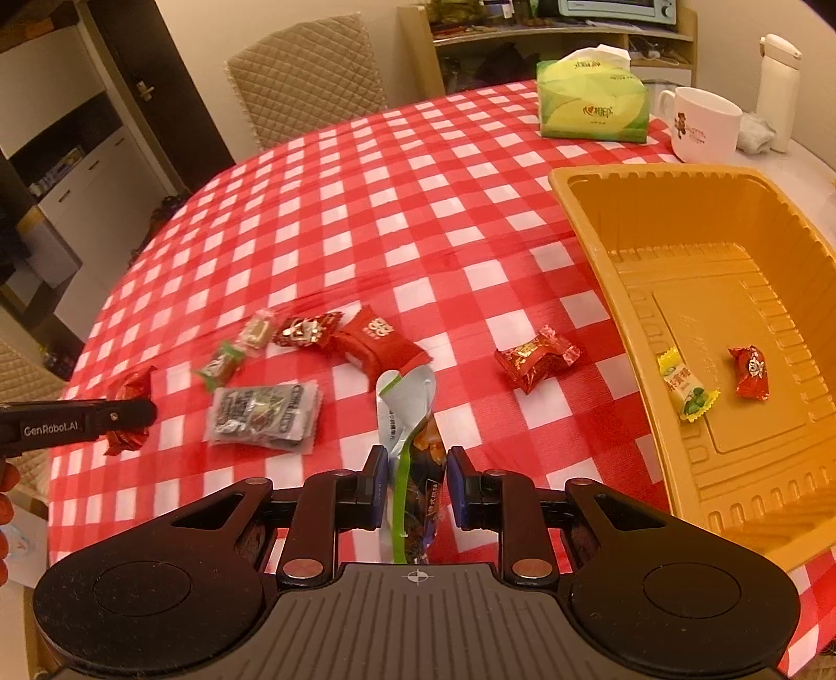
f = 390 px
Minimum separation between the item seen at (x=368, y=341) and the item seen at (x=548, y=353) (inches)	1.7
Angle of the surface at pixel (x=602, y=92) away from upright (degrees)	34
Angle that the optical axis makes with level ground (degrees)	50
